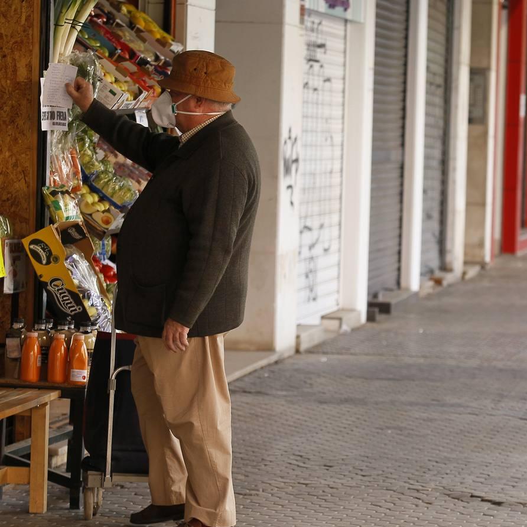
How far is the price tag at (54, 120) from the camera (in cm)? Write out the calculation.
Edges: (40, 118), (69, 118)
Real size ~ 12.3 cm
Size in pixels = 69 - 40 = 29 px
Focal length ~ 2350 px
Distance from the camera = focal length * real size / size in pixels = 2350 * 12.3 / 29 = 996.7 cm
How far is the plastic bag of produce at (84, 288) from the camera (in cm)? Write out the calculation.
Edges: (69, 245), (108, 331)
Real size ~ 42.7 cm
Size in pixels = sqrt((108 - 69)**2 + (331 - 245)**2) = 94 px
Distance from the camera = focal length * real size / size in pixels = 2350 * 42.7 / 94 = 1067.5 cm
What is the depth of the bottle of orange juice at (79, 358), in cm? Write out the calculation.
Edges: (78, 332), (78, 384)
Real size ~ 21.7 cm
Size in pixels = 384 - 332 = 52 px
Distance from the camera = focal length * real size / size in pixels = 2350 * 21.7 / 52 = 980.7 cm
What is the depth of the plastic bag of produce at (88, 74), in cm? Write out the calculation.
Edges: (71, 53), (78, 123)
Real size ~ 31.3 cm
Size in pixels = sqrt((78 - 71)**2 + (123 - 53)**2) = 70 px
Distance from the camera = focal length * real size / size in pixels = 2350 * 31.3 / 70 = 1050.8 cm
